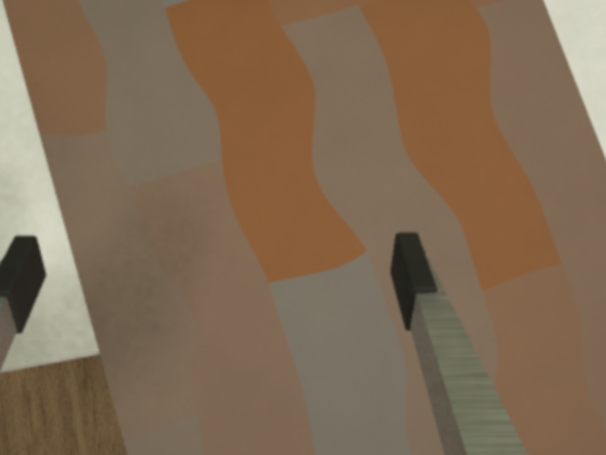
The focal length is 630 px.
### What distance separates the point at (358, 60) from the camera? Reply in plain English.
Around 15.3 in.

### how far between the point at (565, 266) and the point at (358, 60)
Reply in plain English.
My estimate is 6.9 in.

### Work out which of the point at (565, 266) and the point at (44, 433) is closer to the camera. Reply in plain English.
Looks like the point at (565, 266).

